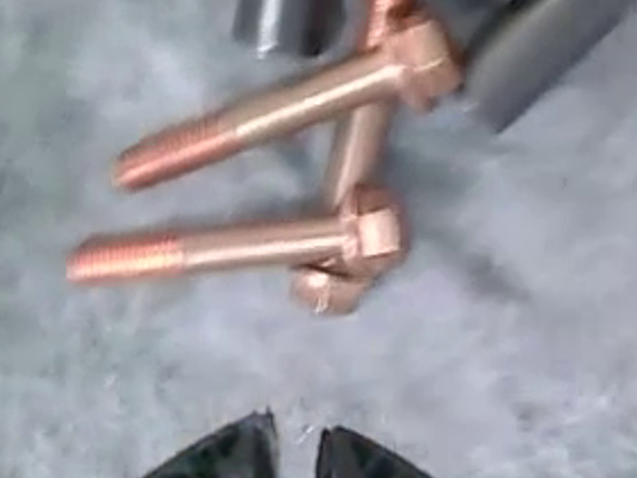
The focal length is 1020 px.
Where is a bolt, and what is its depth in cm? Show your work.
Pixel: (415, 69)
Edges: (148, 186), (451, 50)
Apparent size = √((451 − 148)² + (186 − 50)²) = 332 px
True size ≈ 6.8 cm
Distance = focal length × true size ÷ apparent size = 1020 × 6.8 ÷ 332 = 20.9 cm
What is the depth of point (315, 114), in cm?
20.1
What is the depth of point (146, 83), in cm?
20.8
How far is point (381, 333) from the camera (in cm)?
22.6
